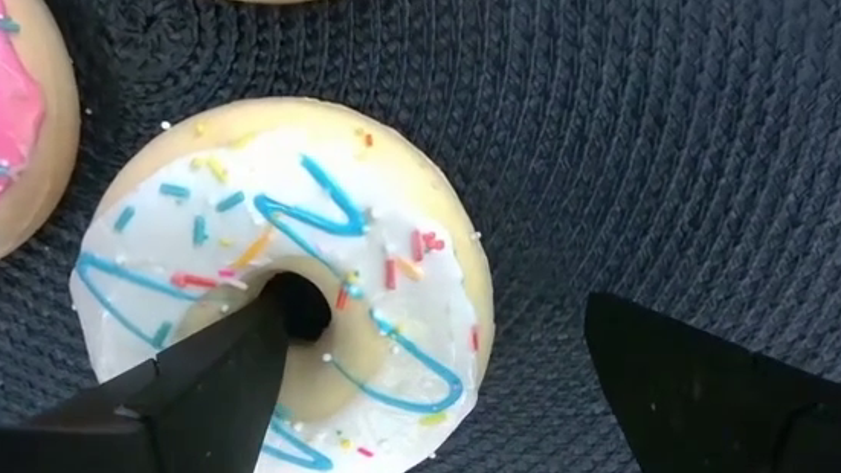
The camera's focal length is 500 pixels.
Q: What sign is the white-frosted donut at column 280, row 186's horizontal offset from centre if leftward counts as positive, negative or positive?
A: positive
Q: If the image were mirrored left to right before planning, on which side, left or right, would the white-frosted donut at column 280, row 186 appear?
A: right
